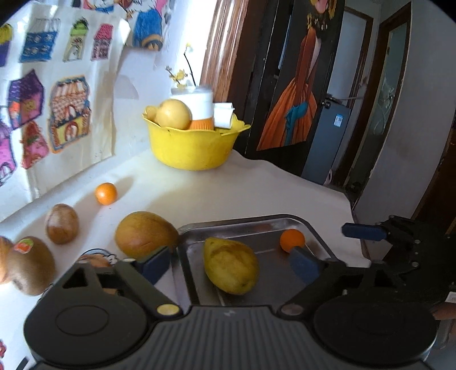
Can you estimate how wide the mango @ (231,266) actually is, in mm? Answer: 54 millimeters
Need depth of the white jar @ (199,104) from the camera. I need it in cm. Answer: 34.6 centimeters
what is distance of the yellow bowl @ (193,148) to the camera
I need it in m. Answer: 0.350 meters
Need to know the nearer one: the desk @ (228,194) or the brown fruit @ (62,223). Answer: the brown fruit
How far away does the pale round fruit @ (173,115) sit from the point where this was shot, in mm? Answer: 305 millimeters
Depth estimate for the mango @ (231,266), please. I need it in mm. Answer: 182 millimeters
